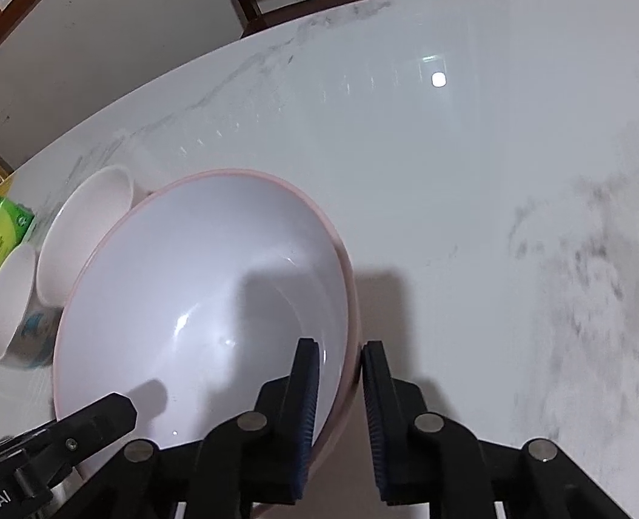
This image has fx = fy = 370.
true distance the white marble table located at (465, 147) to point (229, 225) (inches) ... 6.1
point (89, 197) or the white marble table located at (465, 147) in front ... white marble table located at (465, 147)
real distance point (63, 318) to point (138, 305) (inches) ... 1.7
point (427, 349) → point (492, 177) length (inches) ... 4.4
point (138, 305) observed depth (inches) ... 7.3
